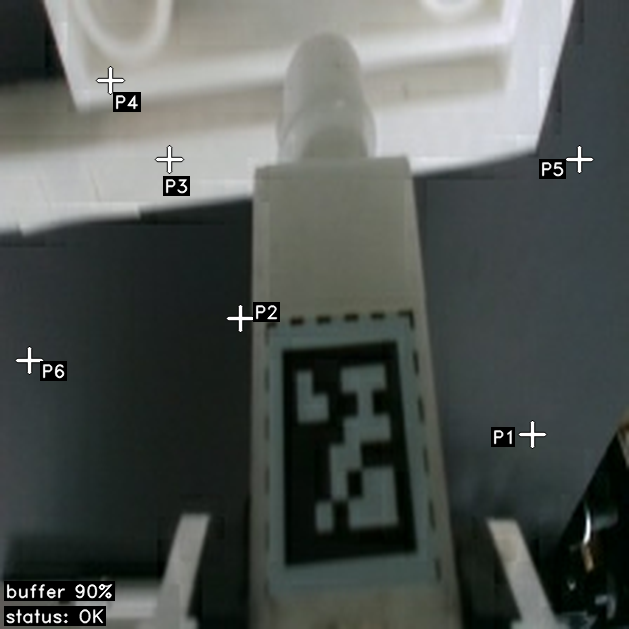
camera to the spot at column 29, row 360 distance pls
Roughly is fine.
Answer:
25 cm
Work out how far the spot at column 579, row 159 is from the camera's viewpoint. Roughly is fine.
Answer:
23 cm
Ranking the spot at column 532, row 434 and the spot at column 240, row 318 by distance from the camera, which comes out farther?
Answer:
the spot at column 532, row 434
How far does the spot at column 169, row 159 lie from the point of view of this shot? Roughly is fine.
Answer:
18 cm
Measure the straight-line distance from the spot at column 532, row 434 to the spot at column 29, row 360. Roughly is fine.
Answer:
34 cm
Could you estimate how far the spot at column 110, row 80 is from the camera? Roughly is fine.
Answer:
17 cm
